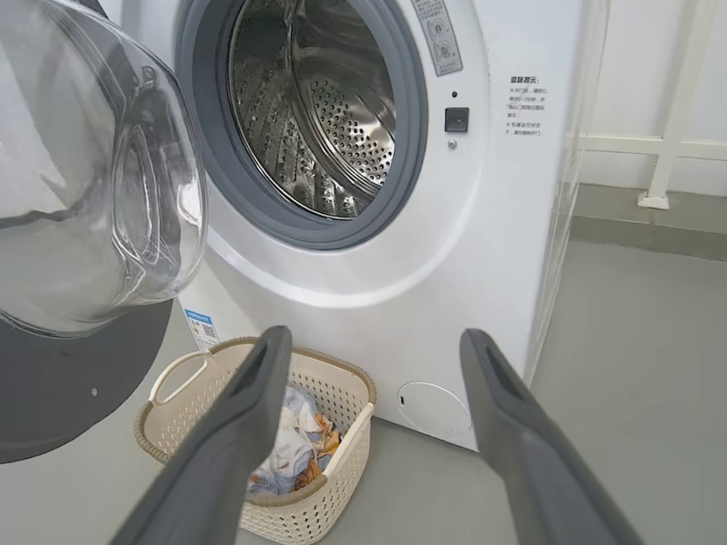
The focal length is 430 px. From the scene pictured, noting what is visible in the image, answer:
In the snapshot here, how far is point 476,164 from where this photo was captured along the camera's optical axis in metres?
0.394

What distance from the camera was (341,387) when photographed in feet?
1.970

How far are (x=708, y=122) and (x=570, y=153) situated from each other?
0.866 metres

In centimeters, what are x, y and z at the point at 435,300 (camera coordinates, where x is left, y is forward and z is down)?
(-7.7, 47.9, 3.1)

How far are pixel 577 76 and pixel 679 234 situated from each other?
898 millimetres

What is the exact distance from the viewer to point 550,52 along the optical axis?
1.029ft

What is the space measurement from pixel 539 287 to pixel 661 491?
347 millimetres

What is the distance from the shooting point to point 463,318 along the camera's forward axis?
0.472 m

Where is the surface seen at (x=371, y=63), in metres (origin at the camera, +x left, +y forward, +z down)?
(-0.012, 0.708, -0.342)

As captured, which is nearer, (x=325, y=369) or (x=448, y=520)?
(x=448, y=520)

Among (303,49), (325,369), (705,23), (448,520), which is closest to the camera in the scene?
(448,520)

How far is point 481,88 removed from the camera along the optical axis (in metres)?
0.362

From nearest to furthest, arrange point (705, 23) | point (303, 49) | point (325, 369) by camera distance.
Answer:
point (325, 369)
point (303, 49)
point (705, 23)

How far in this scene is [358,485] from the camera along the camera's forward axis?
22.58 inches

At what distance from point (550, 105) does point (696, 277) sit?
0.851 metres

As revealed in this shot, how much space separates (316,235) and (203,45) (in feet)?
0.823

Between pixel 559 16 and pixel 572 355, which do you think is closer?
pixel 559 16

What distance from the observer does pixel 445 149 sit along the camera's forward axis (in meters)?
0.404

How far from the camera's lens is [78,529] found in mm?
549

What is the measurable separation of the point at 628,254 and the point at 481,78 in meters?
0.886

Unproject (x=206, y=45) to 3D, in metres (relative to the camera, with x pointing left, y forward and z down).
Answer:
(0.180, 0.489, -0.260)

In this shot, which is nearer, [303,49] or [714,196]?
[303,49]

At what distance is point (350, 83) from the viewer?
72.2 cm
